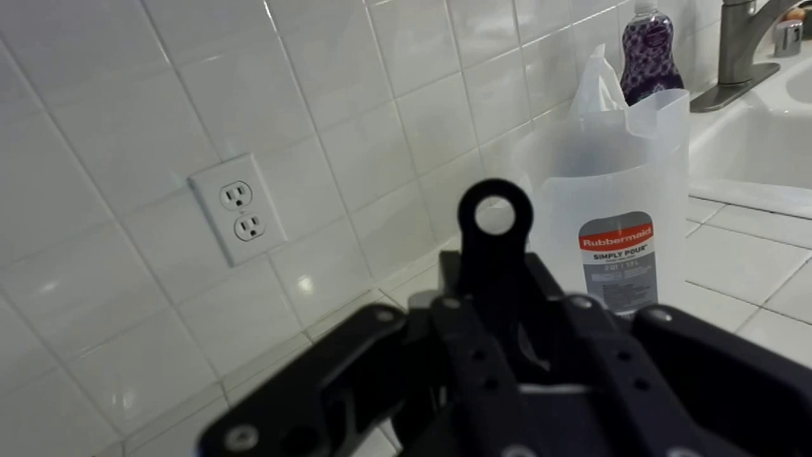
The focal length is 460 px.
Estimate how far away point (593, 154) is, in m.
0.421
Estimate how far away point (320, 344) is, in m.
0.108
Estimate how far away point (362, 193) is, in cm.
59.8
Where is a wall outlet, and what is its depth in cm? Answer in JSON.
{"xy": [229, 186], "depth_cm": 50.2}
